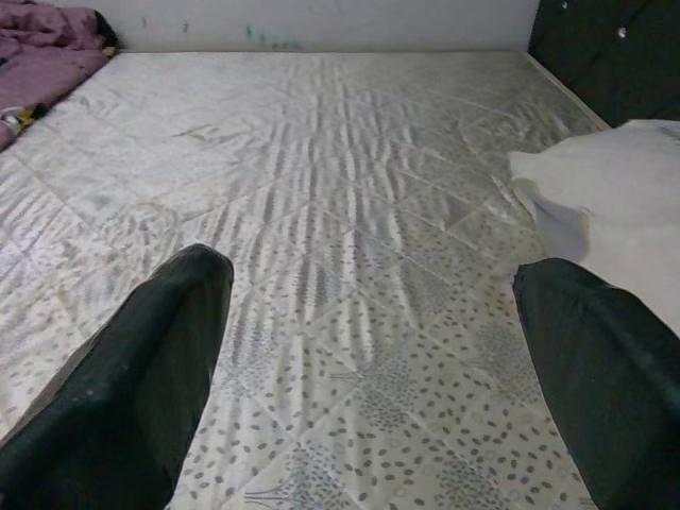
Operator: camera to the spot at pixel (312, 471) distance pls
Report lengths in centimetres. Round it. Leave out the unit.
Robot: 40
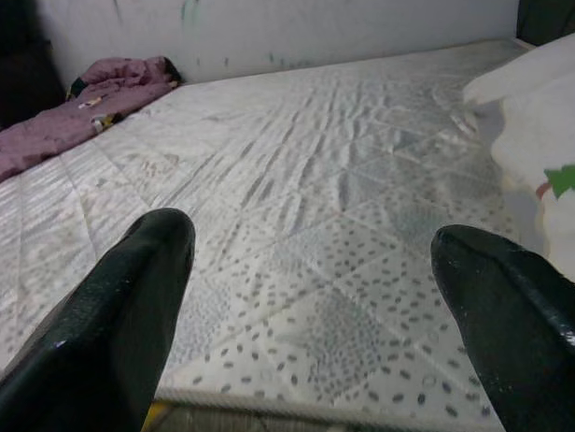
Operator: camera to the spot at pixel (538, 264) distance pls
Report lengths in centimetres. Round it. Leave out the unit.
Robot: 7
